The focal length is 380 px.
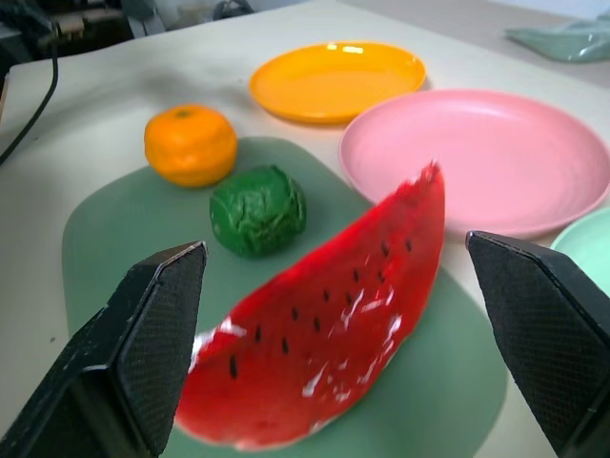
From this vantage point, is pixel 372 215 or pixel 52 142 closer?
pixel 372 215

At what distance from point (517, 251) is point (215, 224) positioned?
0.180 metres

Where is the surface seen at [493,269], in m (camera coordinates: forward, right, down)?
(0.088, 0.045, 0.010)

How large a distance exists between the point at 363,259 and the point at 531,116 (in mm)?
267

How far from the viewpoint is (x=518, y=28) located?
53.8 cm

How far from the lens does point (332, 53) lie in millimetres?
489

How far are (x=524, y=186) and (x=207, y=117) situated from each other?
0.243 meters

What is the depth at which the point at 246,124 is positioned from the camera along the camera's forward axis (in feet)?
1.288

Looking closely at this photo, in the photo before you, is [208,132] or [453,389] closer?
[453,389]

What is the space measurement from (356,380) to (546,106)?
0.293 metres

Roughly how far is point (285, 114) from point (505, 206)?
219 millimetres

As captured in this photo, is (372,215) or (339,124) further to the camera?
(339,124)

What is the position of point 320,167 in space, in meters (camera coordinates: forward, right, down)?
(0.321, 0.017, -0.051)

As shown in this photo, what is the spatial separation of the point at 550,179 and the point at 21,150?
19.72 inches

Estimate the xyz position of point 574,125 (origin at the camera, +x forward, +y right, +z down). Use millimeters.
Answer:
(296, 218, -81)

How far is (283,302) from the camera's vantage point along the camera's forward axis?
0.434 ft

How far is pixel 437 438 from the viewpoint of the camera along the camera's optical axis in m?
0.163

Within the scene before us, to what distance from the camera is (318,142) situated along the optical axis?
0.354 metres

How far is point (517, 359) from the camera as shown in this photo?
0.259 feet

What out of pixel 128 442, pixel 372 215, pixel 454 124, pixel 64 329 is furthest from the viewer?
pixel 454 124

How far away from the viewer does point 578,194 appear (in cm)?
25.3

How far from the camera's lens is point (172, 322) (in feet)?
0.244

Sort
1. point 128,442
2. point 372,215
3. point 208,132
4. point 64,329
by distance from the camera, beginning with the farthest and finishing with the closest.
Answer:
point 208,132 → point 64,329 → point 372,215 → point 128,442
